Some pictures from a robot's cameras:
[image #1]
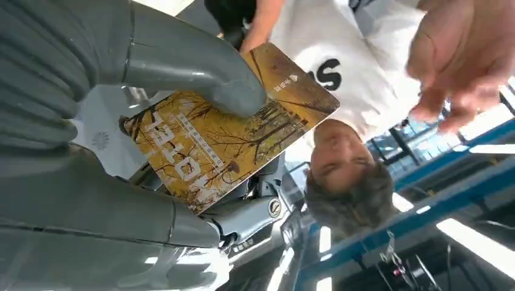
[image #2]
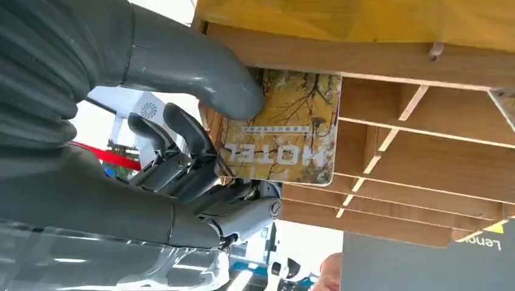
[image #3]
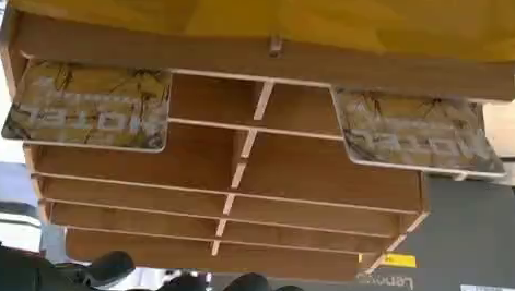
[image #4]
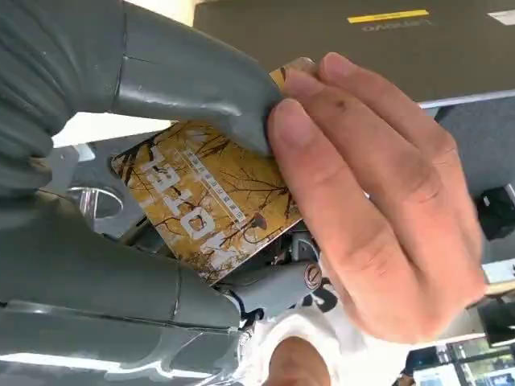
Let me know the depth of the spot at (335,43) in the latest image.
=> 0.30 m
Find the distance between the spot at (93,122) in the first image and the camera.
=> 1.29 m
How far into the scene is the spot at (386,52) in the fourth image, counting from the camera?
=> 0.27 m
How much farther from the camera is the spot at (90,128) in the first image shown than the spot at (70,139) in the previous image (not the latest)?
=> 1.14 m
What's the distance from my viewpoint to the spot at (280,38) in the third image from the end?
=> 0.12 m
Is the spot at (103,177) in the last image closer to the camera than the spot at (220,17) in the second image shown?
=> no
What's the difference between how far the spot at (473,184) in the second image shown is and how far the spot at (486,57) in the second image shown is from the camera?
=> 0.07 m
